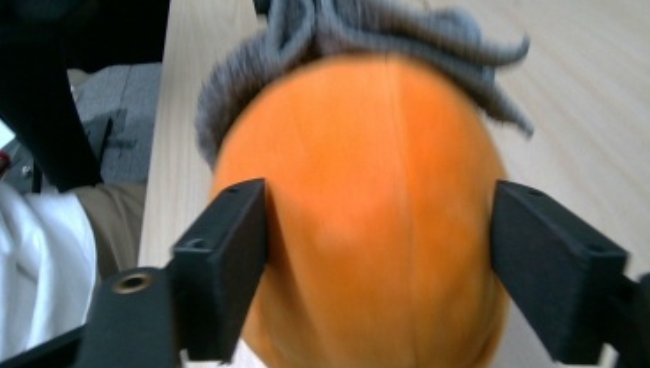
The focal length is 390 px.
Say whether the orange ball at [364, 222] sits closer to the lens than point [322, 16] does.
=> yes
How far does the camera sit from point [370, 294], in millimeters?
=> 81mm
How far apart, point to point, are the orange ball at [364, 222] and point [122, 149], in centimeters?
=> 143.9cm
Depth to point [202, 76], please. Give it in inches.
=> 13.5in
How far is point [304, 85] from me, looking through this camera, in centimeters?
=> 9.9cm
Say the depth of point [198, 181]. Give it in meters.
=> 0.259m
